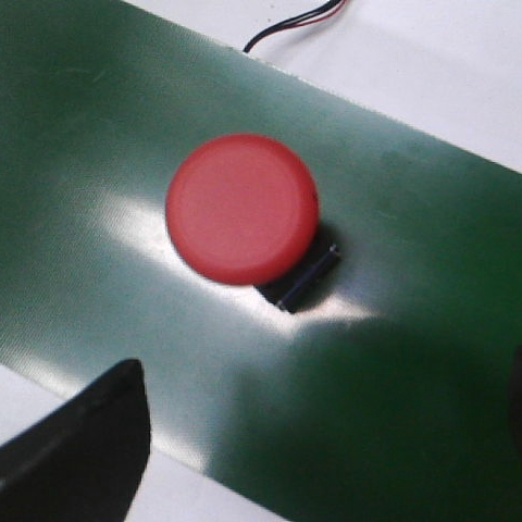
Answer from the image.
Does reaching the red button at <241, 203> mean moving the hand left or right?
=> left
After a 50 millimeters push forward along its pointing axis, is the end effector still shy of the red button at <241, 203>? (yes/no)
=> No.
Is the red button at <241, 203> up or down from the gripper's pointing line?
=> Up.
